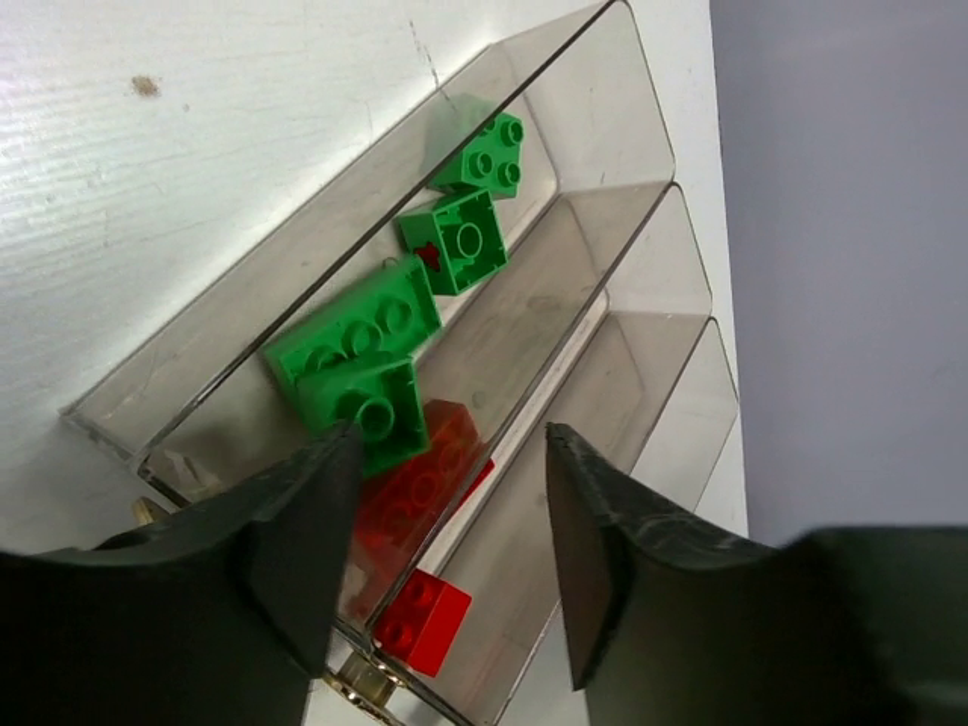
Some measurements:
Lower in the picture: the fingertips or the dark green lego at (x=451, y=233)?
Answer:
The fingertips
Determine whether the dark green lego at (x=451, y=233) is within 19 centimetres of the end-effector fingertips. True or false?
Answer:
True
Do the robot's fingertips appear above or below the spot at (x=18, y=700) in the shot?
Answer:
Above
